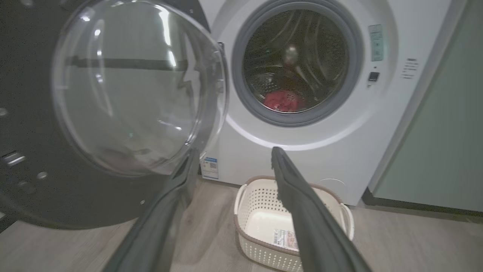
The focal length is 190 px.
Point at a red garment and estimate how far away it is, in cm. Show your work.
Pixel: (282, 100)
Opposite edges: (265, 96), (299, 104)
Size in pixels = √((299 - 265)² + (104 - 96)²) = 35 px
Real size ≈ 10.2 cm
Depth = focal length · real size / size in pixels = 190 · 10.2 / 35 = 55.4 cm
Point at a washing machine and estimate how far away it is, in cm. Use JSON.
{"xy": [334, 59], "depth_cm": 45.3}
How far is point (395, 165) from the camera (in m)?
0.54
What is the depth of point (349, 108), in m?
0.51
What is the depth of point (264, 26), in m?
0.46
